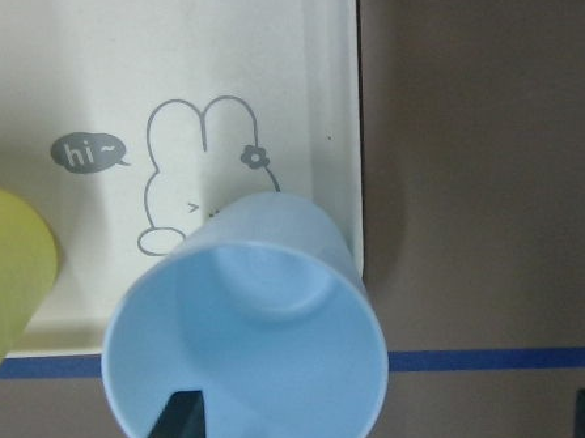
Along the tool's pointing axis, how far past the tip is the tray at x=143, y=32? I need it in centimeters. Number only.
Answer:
7.2
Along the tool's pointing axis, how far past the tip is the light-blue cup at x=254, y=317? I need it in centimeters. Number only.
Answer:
8.3
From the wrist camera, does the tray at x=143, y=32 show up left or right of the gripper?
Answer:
left
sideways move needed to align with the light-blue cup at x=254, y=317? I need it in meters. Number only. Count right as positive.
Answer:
-0.051
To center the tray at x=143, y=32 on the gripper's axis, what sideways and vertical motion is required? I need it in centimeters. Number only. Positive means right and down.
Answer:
-8.8, -10.6
